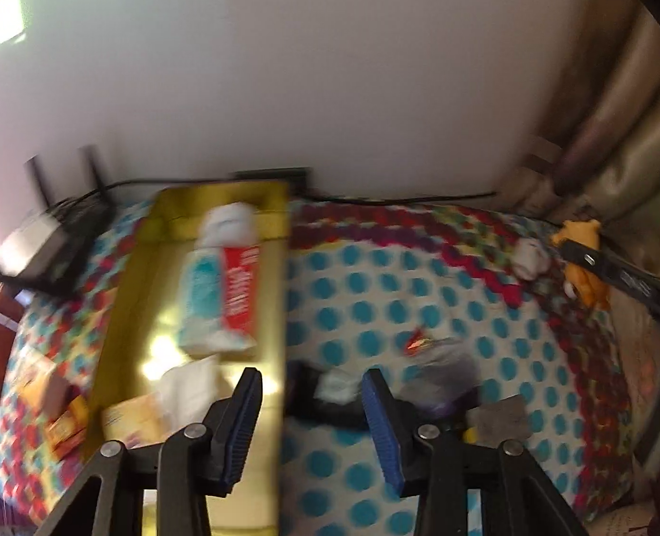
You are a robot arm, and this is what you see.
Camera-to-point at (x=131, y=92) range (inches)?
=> 9.2 inches.
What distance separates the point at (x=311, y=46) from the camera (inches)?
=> 9.2 inches.
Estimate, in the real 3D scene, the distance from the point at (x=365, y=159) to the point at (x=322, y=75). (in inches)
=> 4.7 inches.
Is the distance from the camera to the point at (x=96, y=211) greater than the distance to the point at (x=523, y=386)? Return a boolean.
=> True
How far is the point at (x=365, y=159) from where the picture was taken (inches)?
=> 13.7 inches.
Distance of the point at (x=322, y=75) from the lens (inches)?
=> 10.3 inches.
